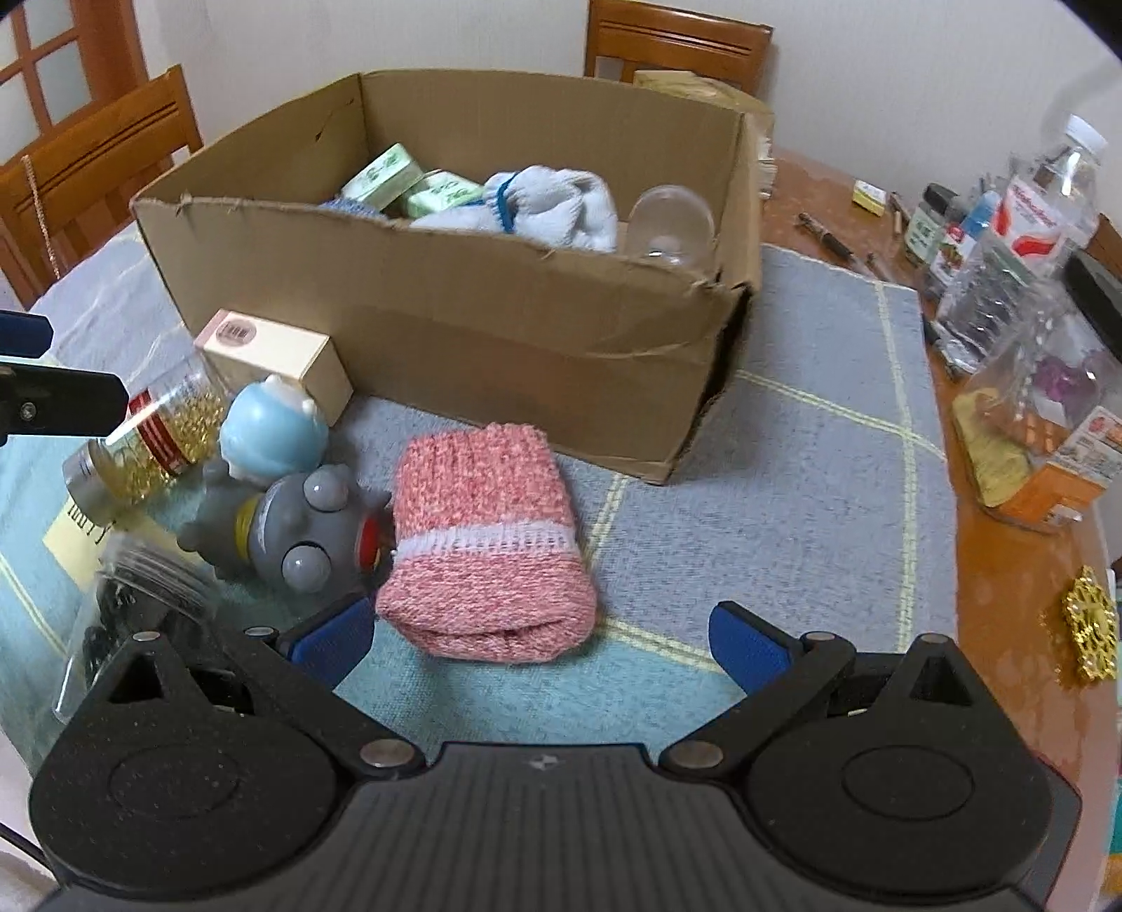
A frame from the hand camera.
(1) If you were aiming the camera, would you swing it left or right to put the grey toy dead centre?
Solution: left
(2) If this camera image were flipped horizontally twice, which side of the pink knitted sock located at (489, 577) would the grey toy be on: right or left?
Solution: left
(3) If the cardboard box located at (613, 353) rested centered on top of the pink knitted sock located at (489, 577), would it hide the pink knitted sock located at (489, 577) from a camera looking straight down?
Solution: yes
(4) Which would take more copies to span the length of a table: the pink knitted sock located at (489, 577) or the cardboard box located at (613, 353)?
Solution: the pink knitted sock
